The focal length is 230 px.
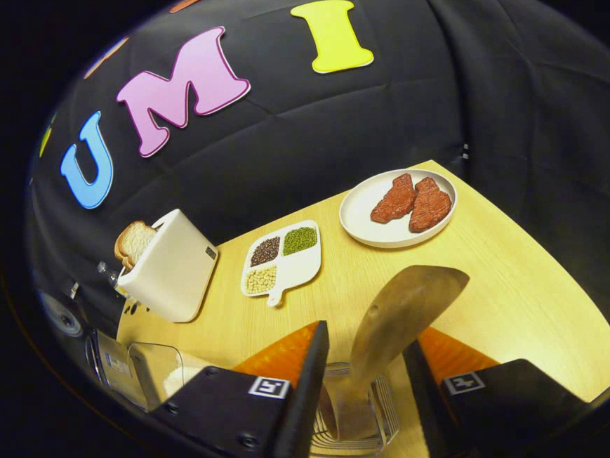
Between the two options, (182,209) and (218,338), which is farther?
(182,209)

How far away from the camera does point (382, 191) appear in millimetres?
398

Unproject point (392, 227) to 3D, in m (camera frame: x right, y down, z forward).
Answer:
(0.128, -0.002, 0.317)

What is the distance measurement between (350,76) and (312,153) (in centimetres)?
25.2

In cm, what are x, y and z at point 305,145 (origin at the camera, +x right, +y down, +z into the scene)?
(-0.7, -23.6, 53.3)

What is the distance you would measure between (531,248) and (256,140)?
590 millimetres

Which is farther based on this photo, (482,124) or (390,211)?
(482,124)

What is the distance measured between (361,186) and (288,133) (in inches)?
9.83

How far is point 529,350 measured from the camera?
100 mm

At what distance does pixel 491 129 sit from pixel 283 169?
2.046 ft

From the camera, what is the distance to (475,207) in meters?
0.271

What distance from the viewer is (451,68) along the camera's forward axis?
0.403 metres

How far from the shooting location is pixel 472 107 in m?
0.442

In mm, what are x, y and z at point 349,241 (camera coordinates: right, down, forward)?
(68, 23, 347)

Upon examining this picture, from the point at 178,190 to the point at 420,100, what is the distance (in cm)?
73.0

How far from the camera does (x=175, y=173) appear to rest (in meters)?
0.518

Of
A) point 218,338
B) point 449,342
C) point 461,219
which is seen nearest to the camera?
point 449,342

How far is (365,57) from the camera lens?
401 millimetres

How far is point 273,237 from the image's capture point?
442 millimetres

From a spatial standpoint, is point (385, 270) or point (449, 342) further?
point (385, 270)

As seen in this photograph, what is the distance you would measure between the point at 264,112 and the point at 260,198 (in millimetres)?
252

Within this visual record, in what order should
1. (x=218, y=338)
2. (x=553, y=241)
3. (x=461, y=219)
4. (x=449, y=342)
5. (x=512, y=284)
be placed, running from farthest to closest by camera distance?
(x=553, y=241), (x=218, y=338), (x=461, y=219), (x=512, y=284), (x=449, y=342)

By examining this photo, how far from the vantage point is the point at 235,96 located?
0.434 m
